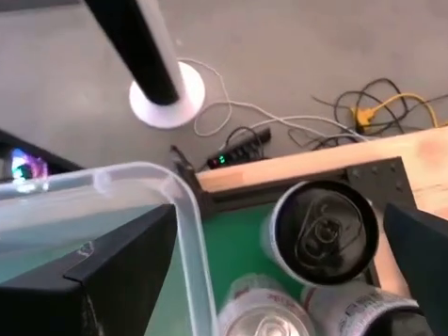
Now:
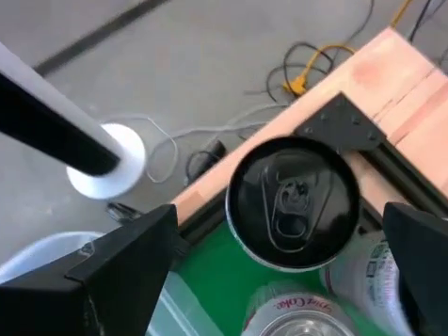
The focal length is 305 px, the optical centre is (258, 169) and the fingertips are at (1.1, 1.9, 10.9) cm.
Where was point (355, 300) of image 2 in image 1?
[325, 324]
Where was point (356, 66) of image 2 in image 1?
[424, 140]
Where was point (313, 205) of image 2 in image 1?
[338, 242]
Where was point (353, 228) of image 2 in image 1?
[357, 273]
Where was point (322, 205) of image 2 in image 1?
[344, 245]
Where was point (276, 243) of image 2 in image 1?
[297, 253]
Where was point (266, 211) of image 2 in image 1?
[303, 228]
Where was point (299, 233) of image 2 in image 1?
[317, 256]
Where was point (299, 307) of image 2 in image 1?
[283, 305]
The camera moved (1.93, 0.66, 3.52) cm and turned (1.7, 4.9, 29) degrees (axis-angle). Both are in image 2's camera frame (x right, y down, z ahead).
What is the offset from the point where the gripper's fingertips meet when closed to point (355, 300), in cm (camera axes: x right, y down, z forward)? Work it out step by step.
In image 1: (325, 324)
Lens distortion: small
With the camera's turn undone = (325, 324) rotated by (-1.7, -4.9, -29) degrees = (368, 286)
Disparity in y = 286 - 300 = -14 px
Pixels from centre = 286 - 169 = 117 px
Depth = (focal length * move down - pixels from centre * move ahead) / disparity = (305 * 0.66 - 117 * 3.52) / (-14) = (201.3 - 411.84) / (-14) = -210.54 / (-14) = 15.0 cm
Right of the camera = (x - centre x) * depth / focal length = (355 - 258) * 15.0 / 305 = 4.8 cm
Down from the camera = (y - centre y) * depth / focal length = (300 - 169) * 15.0 / 305 = 6.4 cm
From the fingertips = (right, down, depth) - fingertips = (4.8, 6.4, 15.0) - (1.1, 1.9, 10.9) = (3.7, 4.5, 4.1) cm
Between the fingers? no
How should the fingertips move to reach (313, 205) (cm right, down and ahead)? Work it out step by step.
In image 1: (338, 242)
Lens distortion: small
With the camera's turn undone = (338, 242) rotated by (-1.7, -4.9, -29) degrees = (339, 209)
Disparity in x = 339 - 313 = 26 px
Pixels from centre = 339 - 258 = 81 px
Depth = (focal length * move right - pixels from centre * move ahead) / disparity = (305 * 1.93 - 81 * 3.52) / 26 = (588.65 - 285.12) / 26 = 303.53 / 26 = 11.7 cm
Right of the camera = (x - centre x) * depth / focal length = (313 - 258) * 11.7 / 305 = 2.1 cm
Down from the camera = (y - centre y) * depth / focal length = (205 - 169) * 11.7 / 305 = 1.4 cm
From the fingertips = (right, down, depth) - fingertips = (2.1, 1.4, 11.7) - (1.1, 1.9, 10.9) = (1.0, -0.5, 0.8) cm
Between the fingers? maybe
